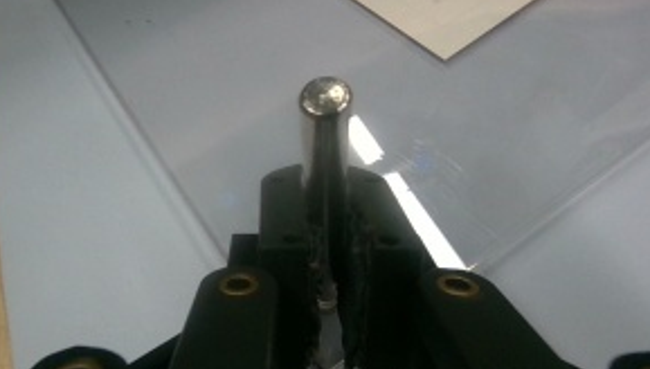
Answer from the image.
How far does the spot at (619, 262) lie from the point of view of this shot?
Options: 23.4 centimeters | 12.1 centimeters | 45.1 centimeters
12.1 centimeters
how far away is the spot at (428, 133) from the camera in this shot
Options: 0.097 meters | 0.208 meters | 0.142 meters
0.142 meters
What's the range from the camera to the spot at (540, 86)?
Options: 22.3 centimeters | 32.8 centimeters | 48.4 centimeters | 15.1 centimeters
15.1 centimeters
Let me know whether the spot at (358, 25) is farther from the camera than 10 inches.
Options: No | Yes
No
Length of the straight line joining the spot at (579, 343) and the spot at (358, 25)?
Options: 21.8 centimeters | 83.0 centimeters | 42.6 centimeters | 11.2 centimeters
11.2 centimeters
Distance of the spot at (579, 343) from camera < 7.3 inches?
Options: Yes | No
Yes
